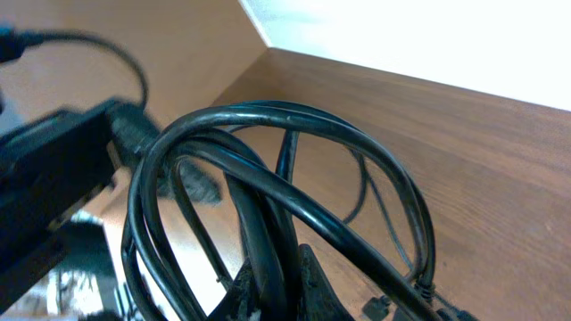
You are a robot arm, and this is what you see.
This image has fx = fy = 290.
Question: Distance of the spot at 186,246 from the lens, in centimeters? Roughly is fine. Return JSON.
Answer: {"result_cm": 67}

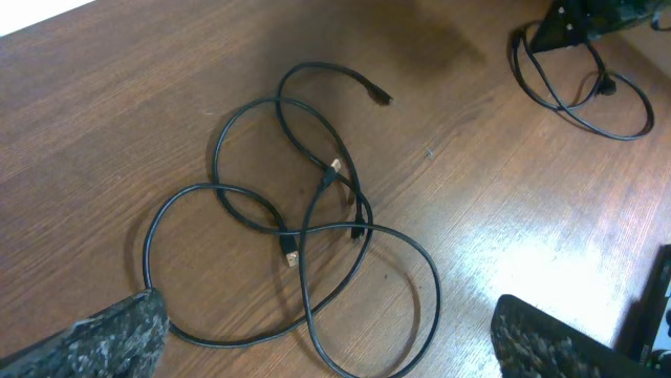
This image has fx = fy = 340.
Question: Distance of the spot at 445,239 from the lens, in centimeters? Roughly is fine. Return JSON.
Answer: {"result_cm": 40}

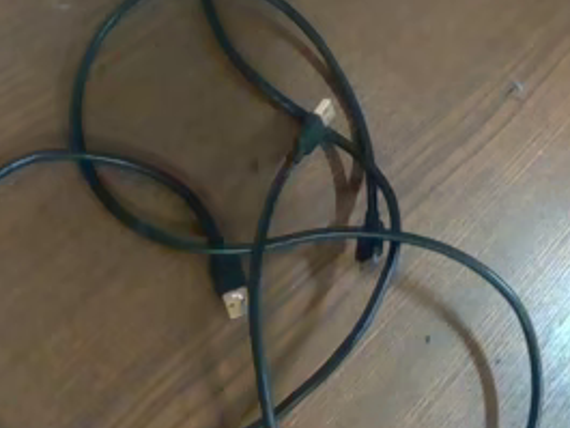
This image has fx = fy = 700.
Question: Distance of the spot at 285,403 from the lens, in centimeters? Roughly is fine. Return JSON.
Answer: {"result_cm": 34}

